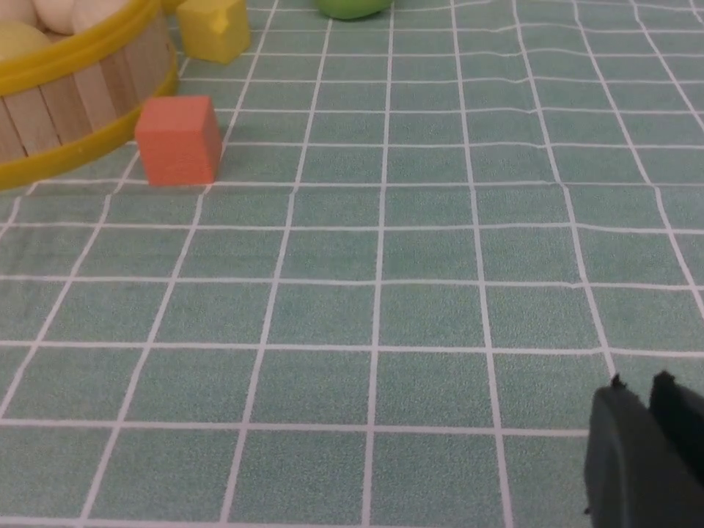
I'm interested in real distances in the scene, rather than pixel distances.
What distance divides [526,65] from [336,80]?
0.438 feet

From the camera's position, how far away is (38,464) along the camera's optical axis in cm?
25.4

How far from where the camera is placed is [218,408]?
10.55 inches

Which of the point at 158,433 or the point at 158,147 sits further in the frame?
the point at 158,147

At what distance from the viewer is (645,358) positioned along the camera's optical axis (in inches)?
10.78

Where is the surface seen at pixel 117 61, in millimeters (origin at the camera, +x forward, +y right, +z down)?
(392, -134, -116)

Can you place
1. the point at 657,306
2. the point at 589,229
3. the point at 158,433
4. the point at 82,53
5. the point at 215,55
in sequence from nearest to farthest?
1. the point at 158,433
2. the point at 657,306
3. the point at 589,229
4. the point at 82,53
5. the point at 215,55

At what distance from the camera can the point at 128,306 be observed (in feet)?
1.03

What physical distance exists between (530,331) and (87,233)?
0.23 metres

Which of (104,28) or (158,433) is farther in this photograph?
(104,28)

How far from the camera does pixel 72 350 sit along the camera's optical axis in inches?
11.59

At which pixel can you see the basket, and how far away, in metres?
(5, 124), 0.364 metres

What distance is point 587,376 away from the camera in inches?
10.58

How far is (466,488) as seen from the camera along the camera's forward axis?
0.24 meters

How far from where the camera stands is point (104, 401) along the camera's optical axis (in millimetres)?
274

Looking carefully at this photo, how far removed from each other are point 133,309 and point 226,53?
0.24 meters

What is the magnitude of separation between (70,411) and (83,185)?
158 mm

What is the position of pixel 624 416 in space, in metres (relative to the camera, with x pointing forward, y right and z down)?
(0.095, 0.040, 0.022)
